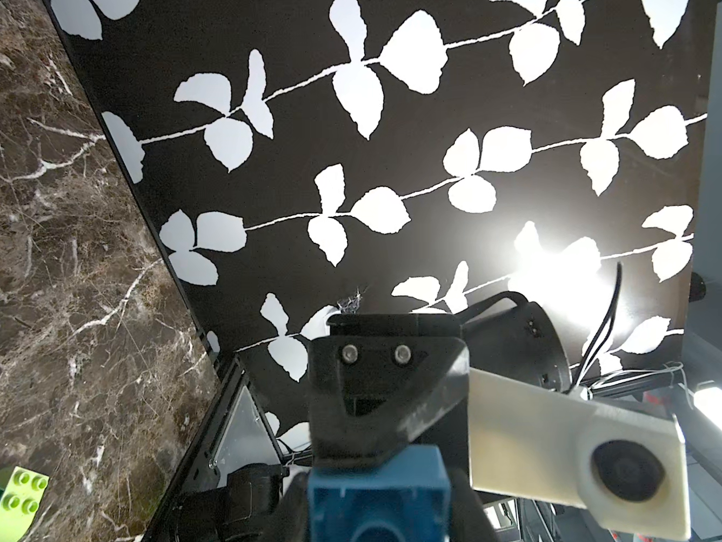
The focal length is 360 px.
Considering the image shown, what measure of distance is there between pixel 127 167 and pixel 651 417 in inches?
28.78

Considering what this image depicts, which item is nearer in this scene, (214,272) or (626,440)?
(626,440)

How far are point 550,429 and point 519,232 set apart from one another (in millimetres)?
588

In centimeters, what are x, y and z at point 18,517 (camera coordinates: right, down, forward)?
(-27.0, 18.3, 28.9)

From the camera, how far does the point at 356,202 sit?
651 millimetres

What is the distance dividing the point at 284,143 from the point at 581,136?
50.6cm

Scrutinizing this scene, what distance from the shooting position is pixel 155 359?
512mm

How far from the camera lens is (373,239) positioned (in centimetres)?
67.6

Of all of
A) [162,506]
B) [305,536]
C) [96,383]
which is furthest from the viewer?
[162,506]

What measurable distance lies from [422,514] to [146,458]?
501 mm

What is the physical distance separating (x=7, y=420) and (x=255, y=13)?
55.1 centimetres

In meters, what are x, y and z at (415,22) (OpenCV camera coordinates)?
(0.083, -0.352, 0.558)

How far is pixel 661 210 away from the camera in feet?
2.166

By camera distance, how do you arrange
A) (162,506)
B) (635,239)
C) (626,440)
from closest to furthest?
(626,440)
(162,506)
(635,239)

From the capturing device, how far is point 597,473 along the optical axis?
0.132 m

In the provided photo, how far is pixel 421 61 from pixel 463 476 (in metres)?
0.609

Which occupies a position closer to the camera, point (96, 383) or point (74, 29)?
point (96, 383)

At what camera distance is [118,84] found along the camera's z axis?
1.907 ft

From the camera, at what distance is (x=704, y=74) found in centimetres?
58.7

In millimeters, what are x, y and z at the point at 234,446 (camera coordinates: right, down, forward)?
(-224, 293, 647)

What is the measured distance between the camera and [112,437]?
16.24 inches

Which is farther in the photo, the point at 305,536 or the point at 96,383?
the point at 96,383

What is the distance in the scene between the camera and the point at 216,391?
641mm
